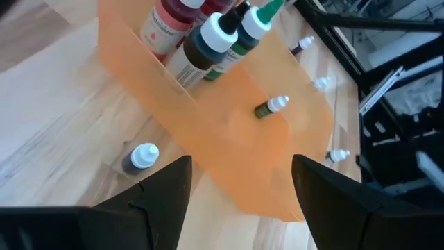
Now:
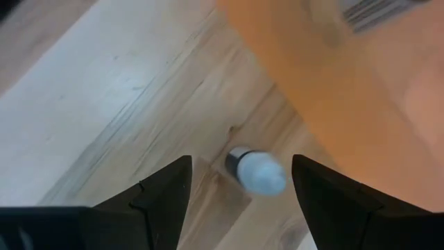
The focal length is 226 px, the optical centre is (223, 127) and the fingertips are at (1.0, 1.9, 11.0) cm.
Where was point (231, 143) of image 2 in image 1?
[125, 152]
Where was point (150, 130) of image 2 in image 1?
[62, 146]
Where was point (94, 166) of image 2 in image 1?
[9, 174]
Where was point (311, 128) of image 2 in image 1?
[177, 141]
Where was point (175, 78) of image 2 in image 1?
[81, 112]
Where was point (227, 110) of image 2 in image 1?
[121, 131]
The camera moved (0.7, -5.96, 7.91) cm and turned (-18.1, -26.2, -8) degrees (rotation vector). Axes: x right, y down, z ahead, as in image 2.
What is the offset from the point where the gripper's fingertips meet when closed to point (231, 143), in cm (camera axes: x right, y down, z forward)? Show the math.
Same point in image 1: (125, 152)
Lens distortion: small
Without the rotation = (125, 152) rotated by (18.1, 26.2, 8) degrees = (236, 74)
Disparity in y = 74 - 143 = -69 px
Pixels from centre = 74 - 127 = -53 px
Depth = (focal length * move down - pixels from centre * move ahead) / disparity = (226 * (-5.96) - (-53) * 7.91) / (-69) = (-1346.96 - (-419.23)) / (-69) = -927.73 / (-69) = 13.4 cm
Right of the camera = (x - centre x) * depth / focal length = (231 - 223) * 13.4 / 226 = 0.5 cm
Down from the camera = (y - centre y) * depth / focal length = (143 - 127) * 13.4 / 226 = 0.9 cm
Offset = (right, down, depth) - fingertips = (0.5, 0.9, 13.4) - (1.0, 1.9, 11.0) = (-0.5, -1.0, 2.4) cm
Is that point where the fingertips would close? no
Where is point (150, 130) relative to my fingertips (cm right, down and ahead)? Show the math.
Same point in image 1: (62, 146)
Lens distortion: small
Without the rotation = (62, 146) rotated by (18.1, 26.2, 8) degrees = (187, 63)
Disparity in y = 63 - 130 = -67 px
Pixels from centre = 63 - 127 = -64 px
Depth = (focal length * move down - pixels from centre * move ahead) / disparity = (226 * (-5.96) - (-64) * 7.91) / (-67) = (-1346.96 - (-506.24)) / (-67) = -840.72 / (-67) = 12.5 cm
Right of the camera = (x - centre x) * depth / focal length = (150 - 223) * 12.5 / 226 = -4.0 cm
Down from the camera = (y - centre y) * depth / focal length = (130 - 127) * 12.5 / 226 = 0.2 cm
Offset = (right, down, depth) - fingertips = (-4.0, 0.2, 12.5) - (1.0, 1.9, 11.0) = (-5.0, -1.7, 1.5) cm
Is that point where the fingertips would close? no
